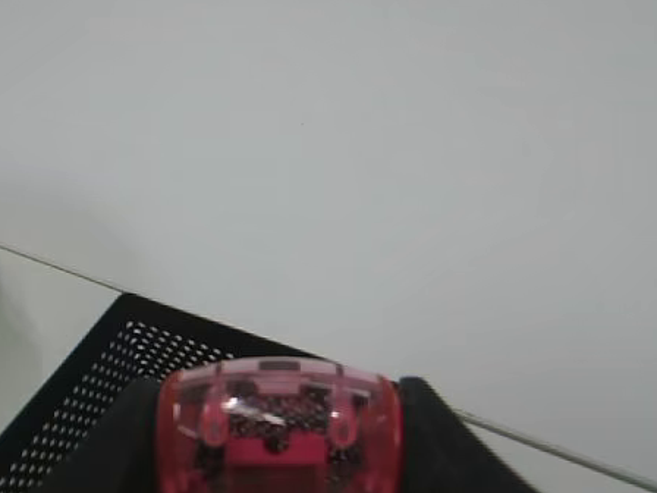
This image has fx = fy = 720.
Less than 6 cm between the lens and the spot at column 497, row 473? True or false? False
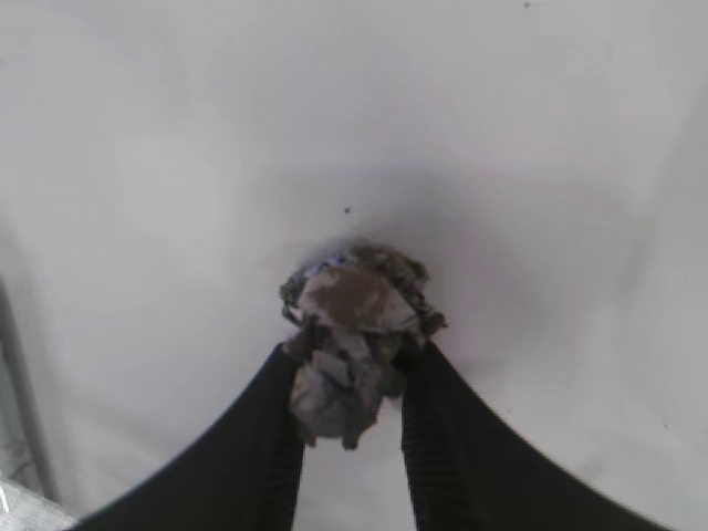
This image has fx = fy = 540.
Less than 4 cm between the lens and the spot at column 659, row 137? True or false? False
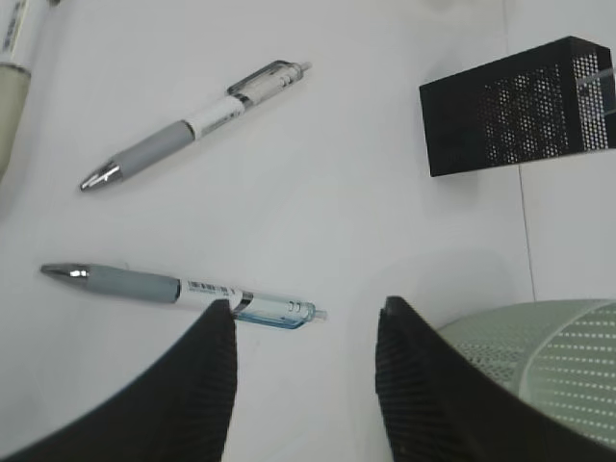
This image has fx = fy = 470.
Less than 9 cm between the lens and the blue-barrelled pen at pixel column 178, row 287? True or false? False
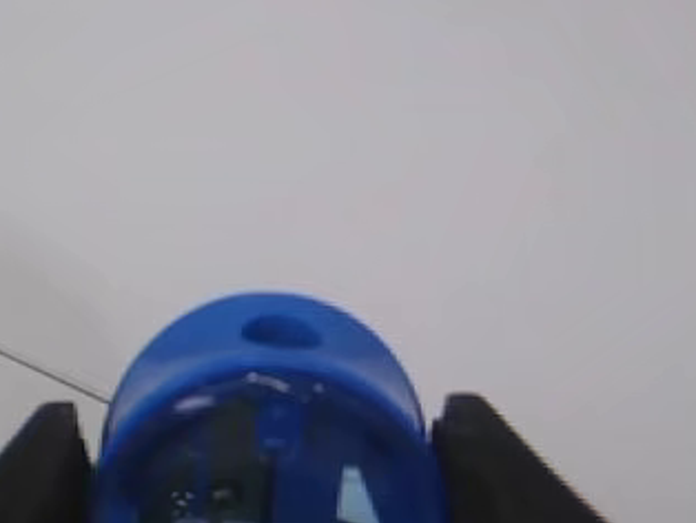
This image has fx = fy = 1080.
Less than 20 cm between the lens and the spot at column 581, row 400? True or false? False
